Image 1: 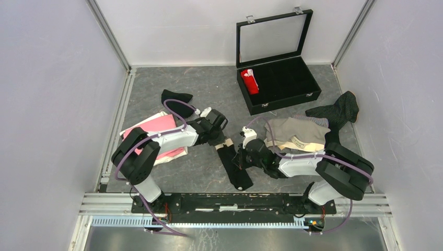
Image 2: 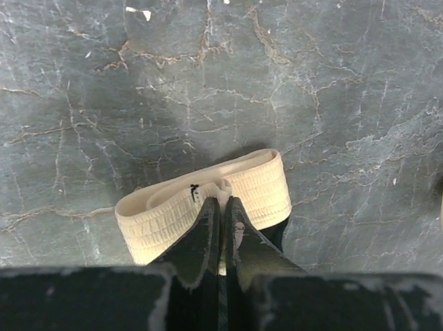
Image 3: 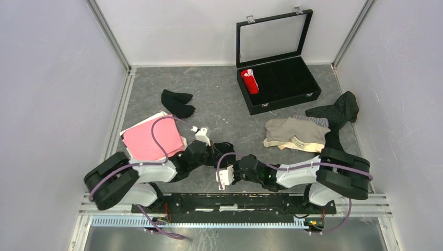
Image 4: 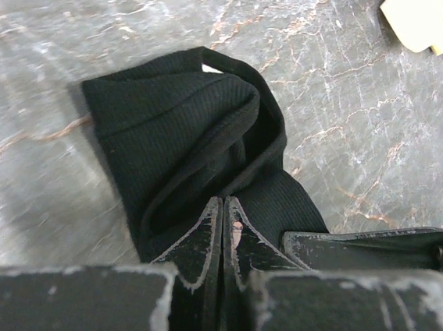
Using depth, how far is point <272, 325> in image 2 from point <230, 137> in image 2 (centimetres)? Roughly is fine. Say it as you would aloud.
Thirteen centimetres
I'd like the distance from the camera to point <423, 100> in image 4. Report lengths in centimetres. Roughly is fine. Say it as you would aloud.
Twenty-nine centimetres
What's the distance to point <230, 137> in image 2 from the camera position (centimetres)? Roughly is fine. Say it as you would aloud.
Sixteen centimetres
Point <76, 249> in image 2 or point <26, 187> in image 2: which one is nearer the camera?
Point <26, 187> in image 2
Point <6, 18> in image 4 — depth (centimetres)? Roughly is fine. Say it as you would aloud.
Thirteen centimetres
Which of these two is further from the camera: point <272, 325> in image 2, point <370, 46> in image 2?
Point <370, 46> in image 2
